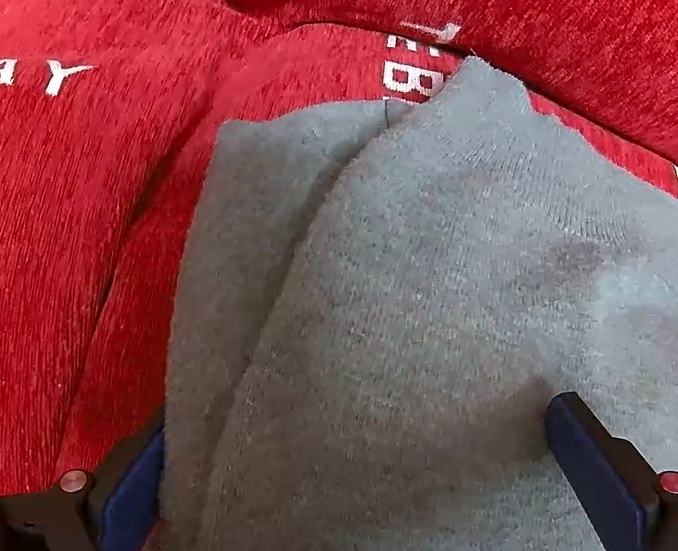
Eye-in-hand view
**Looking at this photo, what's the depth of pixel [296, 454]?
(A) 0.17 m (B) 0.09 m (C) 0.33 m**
B

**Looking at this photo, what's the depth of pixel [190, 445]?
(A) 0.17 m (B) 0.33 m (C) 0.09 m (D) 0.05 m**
C

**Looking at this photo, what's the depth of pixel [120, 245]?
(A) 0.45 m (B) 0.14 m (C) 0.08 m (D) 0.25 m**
B

